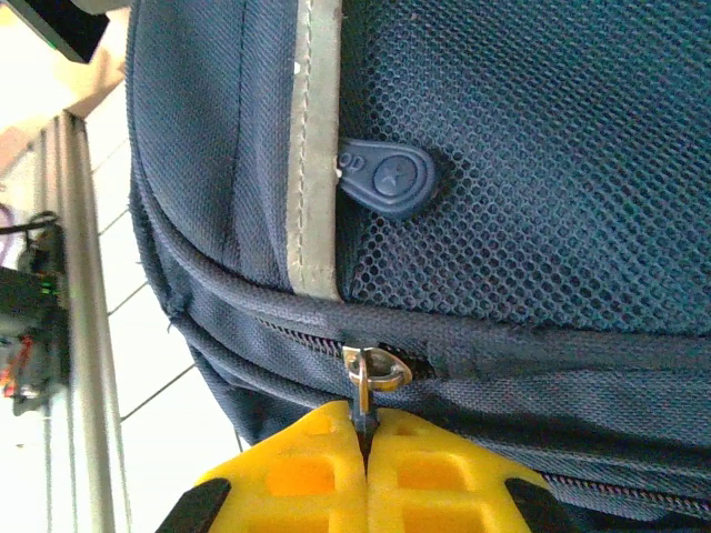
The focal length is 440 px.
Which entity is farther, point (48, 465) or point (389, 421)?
point (48, 465)

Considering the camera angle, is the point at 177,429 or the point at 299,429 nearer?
the point at 299,429

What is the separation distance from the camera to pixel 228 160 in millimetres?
95

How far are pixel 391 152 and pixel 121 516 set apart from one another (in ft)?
1.095

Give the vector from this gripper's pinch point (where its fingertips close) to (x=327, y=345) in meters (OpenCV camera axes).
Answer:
(-0.007, -0.020, -0.009)

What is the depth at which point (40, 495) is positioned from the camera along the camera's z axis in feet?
1.128

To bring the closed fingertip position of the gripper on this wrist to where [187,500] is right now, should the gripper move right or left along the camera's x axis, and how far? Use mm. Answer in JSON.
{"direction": "left", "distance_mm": 25}

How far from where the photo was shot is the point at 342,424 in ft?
0.268

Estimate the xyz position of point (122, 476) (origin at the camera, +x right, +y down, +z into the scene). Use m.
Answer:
(-0.165, 0.146, 0.308)

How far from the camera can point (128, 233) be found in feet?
1.349

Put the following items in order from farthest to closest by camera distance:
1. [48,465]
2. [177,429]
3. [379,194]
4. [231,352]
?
[48,465] > [177,429] > [231,352] > [379,194]

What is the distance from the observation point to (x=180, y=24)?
0.335 ft

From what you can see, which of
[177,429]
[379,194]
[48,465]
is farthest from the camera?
[48,465]

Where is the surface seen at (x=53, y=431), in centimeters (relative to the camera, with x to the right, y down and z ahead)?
(-25.3, 13.5, 36.5)

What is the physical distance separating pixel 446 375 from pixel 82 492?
352 millimetres

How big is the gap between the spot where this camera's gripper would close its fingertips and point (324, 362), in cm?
1.7

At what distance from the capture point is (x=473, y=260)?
7.3 cm

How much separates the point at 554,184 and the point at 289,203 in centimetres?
4.5

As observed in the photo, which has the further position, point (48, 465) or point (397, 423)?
point (48, 465)

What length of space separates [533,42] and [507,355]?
0.059m

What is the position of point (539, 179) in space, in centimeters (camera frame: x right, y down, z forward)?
(3.0, -1.5, 7.1)

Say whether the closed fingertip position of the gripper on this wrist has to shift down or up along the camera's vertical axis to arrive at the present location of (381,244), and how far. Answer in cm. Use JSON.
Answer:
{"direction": "up", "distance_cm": 3.9}

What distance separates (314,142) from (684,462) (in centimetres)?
8.7

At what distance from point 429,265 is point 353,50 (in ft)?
0.150

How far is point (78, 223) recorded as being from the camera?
46.9 centimetres

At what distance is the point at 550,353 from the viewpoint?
6.8 cm

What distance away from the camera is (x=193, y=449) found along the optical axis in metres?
0.285
